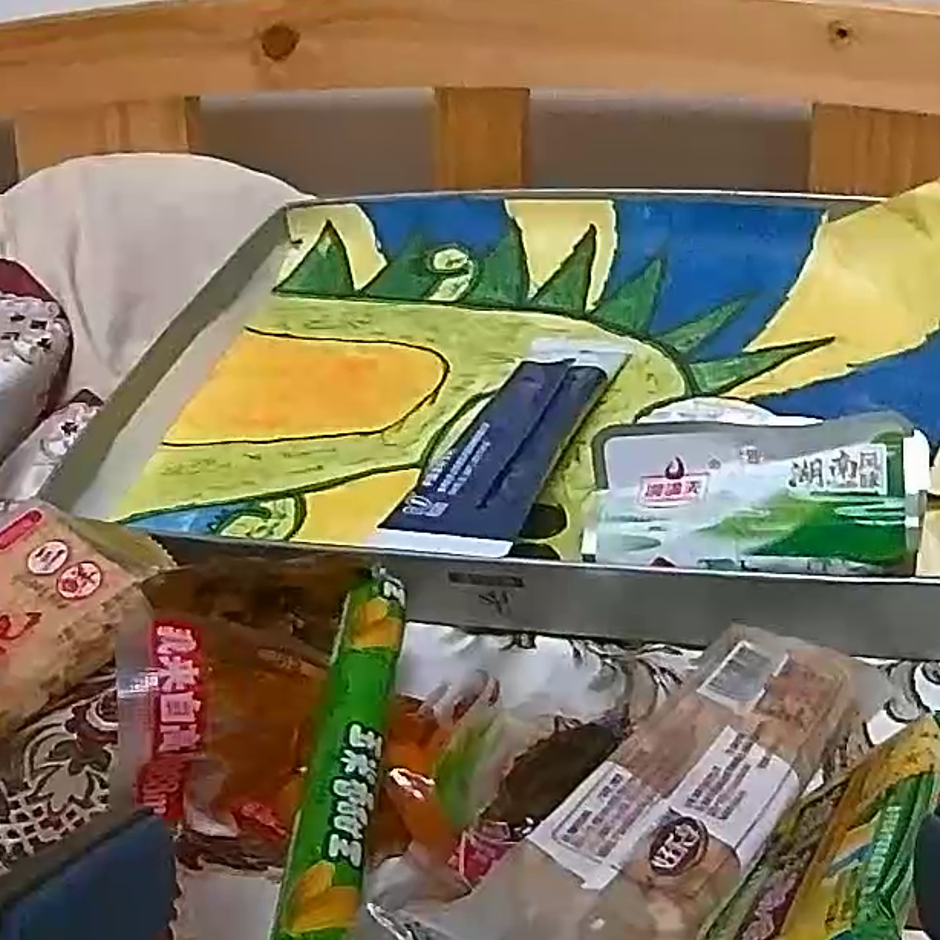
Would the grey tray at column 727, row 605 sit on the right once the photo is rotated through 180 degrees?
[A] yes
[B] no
[B]

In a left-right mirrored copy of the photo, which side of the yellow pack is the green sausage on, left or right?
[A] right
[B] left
[A]

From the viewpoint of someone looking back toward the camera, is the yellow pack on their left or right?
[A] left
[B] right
[A]

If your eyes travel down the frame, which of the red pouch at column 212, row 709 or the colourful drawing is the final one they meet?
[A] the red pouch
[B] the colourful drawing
[A]

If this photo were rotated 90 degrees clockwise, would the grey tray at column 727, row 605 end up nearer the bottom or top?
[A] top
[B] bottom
[B]

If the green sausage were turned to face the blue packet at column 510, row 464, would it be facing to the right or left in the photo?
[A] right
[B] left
[A]

